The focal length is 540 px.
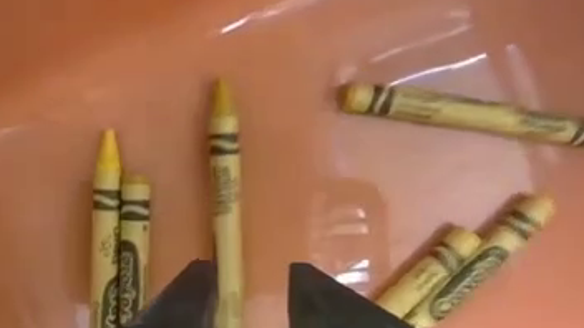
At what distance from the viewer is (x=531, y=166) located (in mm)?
175

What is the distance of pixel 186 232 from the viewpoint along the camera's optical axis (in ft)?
0.527

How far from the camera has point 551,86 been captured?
0.174 m

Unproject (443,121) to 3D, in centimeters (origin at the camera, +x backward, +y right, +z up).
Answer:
(-16.8, 4.4, 1.2)

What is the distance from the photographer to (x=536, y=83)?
17.4 centimetres

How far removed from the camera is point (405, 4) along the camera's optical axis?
0.167 meters

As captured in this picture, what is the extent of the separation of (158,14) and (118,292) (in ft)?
0.268

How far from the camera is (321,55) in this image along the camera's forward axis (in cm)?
16.4

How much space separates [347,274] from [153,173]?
0.067 m

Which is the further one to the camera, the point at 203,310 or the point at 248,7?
the point at 248,7

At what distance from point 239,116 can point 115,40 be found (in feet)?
0.139

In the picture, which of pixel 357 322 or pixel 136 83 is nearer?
pixel 357 322

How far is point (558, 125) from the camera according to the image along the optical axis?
17.2 cm

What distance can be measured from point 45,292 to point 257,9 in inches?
4.21

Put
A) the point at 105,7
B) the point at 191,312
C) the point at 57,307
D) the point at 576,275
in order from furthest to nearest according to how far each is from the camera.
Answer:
the point at 576,275 → the point at 57,307 → the point at 105,7 → the point at 191,312

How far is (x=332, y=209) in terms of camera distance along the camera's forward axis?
0.167 metres

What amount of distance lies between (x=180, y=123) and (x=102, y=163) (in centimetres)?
2.6

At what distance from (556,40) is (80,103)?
0.466 ft

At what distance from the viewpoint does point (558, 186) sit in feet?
0.578

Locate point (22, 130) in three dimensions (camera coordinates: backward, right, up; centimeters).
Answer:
(-15.2, -8.1, 1.1)

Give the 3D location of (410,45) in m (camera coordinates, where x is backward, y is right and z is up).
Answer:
(-0.168, 0.034, 0.035)

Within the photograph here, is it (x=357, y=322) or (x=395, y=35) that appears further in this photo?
(x=395, y=35)

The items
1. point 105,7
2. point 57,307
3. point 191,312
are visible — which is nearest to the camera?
point 191,312
